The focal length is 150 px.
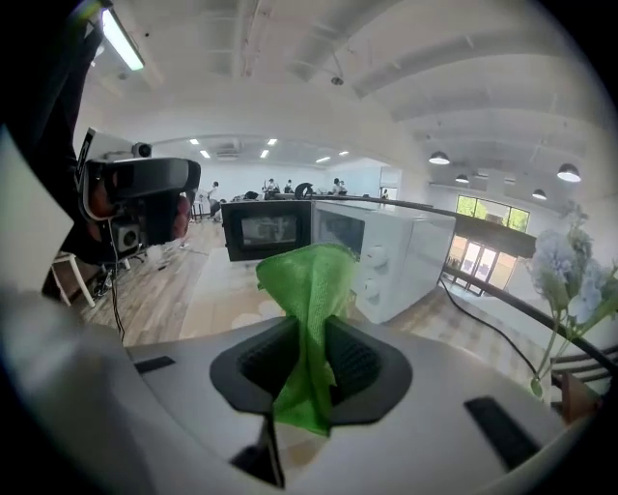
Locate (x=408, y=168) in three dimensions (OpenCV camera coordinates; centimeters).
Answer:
(291.9, -235.9, 368.4)

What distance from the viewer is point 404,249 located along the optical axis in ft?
0.73

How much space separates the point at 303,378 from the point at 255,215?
0.52 metres

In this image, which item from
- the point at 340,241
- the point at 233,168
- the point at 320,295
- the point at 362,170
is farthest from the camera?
the point at 362,170

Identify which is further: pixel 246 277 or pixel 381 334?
pixel 246 277

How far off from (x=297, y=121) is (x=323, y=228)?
284.2 centimetres

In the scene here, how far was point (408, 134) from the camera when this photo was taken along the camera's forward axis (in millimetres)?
3178

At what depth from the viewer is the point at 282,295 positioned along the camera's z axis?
0.11 m

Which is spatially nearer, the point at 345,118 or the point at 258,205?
the point at 258,205

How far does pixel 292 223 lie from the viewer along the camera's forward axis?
0.58 m

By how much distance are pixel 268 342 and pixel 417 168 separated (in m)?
5.61

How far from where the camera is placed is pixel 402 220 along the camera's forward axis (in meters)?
0.21

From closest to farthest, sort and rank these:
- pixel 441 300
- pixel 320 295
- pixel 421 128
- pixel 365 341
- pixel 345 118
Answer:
pixel 365 341 < pixel 320 295 < pixel 441 300 < pixel 345 118 < pixel 421 128

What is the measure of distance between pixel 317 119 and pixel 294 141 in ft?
2.18

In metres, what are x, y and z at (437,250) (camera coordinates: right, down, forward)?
(0.310, 0.012, 0.299)

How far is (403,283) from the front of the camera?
10.28 inches

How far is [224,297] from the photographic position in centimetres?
37.5

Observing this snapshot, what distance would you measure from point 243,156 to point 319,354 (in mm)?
5702

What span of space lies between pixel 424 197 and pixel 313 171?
14.094ft

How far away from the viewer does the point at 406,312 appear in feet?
1.09

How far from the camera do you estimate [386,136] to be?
3.01 metres

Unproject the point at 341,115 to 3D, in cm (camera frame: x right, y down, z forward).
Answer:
(60.1, -278.3, 247.6)

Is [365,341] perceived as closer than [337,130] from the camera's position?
Yes
